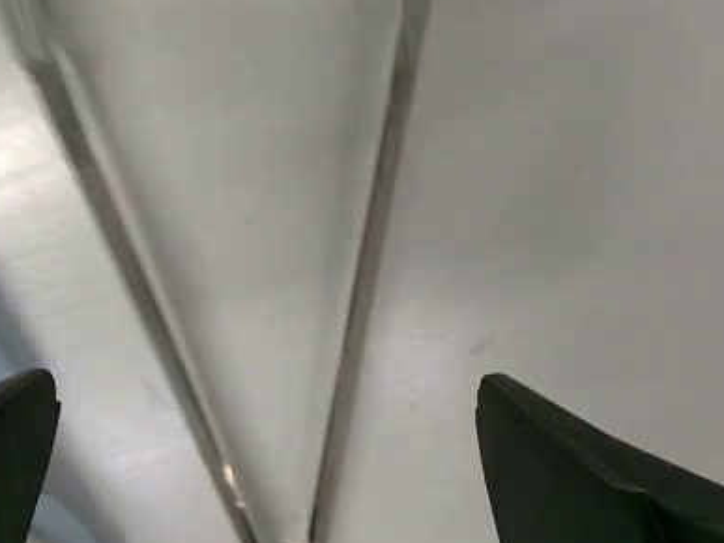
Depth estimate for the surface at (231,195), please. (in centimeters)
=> 23.5 centimeters.
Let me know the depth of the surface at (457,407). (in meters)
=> 0.277 meters.
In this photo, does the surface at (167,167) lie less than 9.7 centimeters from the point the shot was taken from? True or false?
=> False.
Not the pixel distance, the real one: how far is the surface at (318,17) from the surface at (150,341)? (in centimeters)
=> 11.9 centimeters.
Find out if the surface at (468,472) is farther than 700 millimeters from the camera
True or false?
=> False.
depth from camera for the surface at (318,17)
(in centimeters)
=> 22.2 centimeters.
